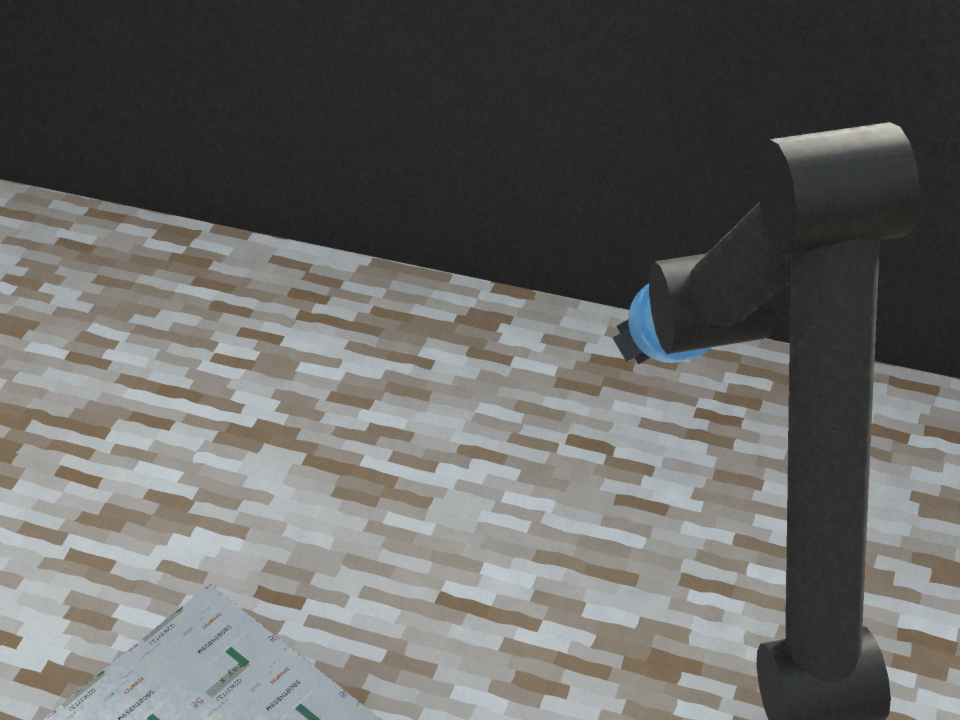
depth of the spot at x=131, y=243
Round it. Don't use digits.
One hundred forty-seven centimetres
From the camera, how far is the spot at x=583, y=140? Round it. Don't use digits.
One hundred twenty-seven centimetres
From where this photo was taken, how far away is the spot at x=244, y=659? Round it. Don't use digits.
One hundred six centimetres
Tell me the distance between the spot at x=244, y=659 and the spot at x=93, y=551. Round it. Don't use digits.
Twenty-one centimetres
